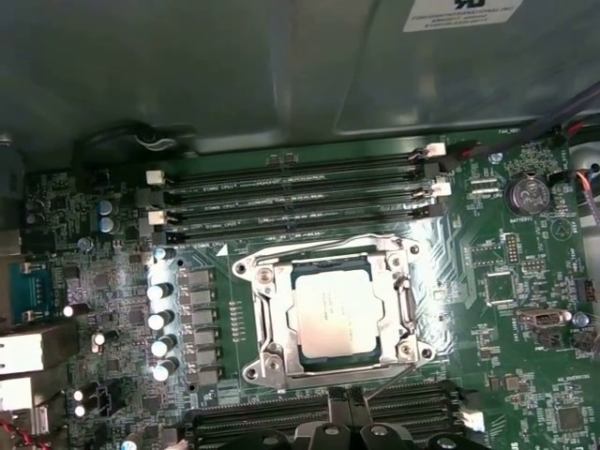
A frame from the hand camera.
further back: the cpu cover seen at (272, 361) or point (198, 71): cpu cover seen at (272, 361)
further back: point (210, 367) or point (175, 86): point (210, 367)
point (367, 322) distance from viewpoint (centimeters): 19.2
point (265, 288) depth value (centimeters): 19.6
